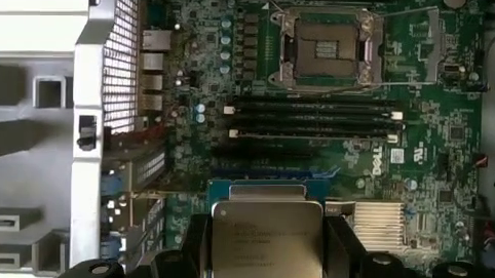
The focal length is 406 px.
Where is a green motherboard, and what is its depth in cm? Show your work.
Pixel: (422, 191)
Endpoints: (163, 104), (479, 113)
Size in pixels = √((479 - 163)² + (113 - 104)²) = 316 px
Real size ≈ 28.9 cm
Depth = focal length · real size / size in pixels = 406 · 28.9 / 316 = 37.1 cm
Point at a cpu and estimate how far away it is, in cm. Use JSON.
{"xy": [267, 255], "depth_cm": 13.8}
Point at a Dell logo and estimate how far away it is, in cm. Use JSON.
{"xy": [377, 159], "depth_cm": 37.0}
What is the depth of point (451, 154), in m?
0.367
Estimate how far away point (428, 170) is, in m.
0.368
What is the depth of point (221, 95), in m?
0.374
